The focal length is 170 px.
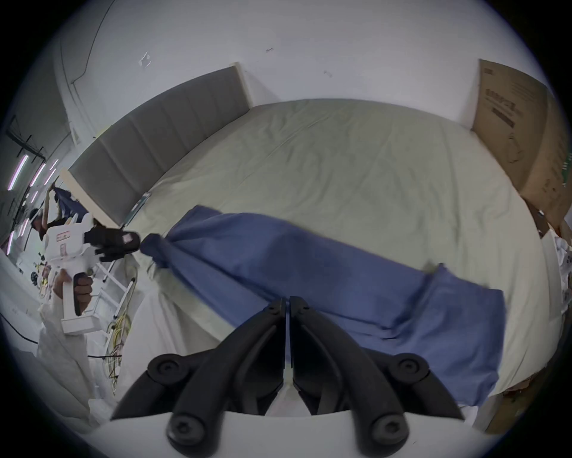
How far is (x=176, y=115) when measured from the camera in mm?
580

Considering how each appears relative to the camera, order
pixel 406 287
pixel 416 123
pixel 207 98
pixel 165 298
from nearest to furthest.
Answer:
pixel 406 287 → pixel 165 298 → pixel 416 123 → pixel 207 98

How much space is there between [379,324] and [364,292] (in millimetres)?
49

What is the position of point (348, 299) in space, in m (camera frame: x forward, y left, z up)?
(0.201, -0.082, -0.092)

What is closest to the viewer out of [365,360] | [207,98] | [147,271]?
[365,360]

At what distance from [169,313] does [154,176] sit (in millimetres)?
634

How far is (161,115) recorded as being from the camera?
0.512 metres

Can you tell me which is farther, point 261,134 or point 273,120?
point 273,120

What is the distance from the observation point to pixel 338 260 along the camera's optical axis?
236 mm

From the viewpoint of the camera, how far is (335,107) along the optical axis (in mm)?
679

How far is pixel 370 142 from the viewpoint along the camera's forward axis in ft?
1.394

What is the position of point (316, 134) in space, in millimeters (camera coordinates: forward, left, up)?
(508, -103, 321)

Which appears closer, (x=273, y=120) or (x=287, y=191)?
(x=287, y=191)

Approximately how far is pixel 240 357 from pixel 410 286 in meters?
0.241

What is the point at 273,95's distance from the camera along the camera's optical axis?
92.7cm

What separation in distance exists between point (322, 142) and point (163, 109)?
728mm

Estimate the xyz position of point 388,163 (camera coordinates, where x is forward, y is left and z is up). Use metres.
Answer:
(0.356, -0.257, 0.166)

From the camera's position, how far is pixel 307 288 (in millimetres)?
221

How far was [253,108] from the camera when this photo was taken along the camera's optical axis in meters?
0.994

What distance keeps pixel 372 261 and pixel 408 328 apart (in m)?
0.111

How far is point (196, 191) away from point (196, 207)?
0.085 metres

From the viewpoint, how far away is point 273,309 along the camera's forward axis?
0.291 ft

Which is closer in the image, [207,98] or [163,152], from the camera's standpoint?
[163,152]
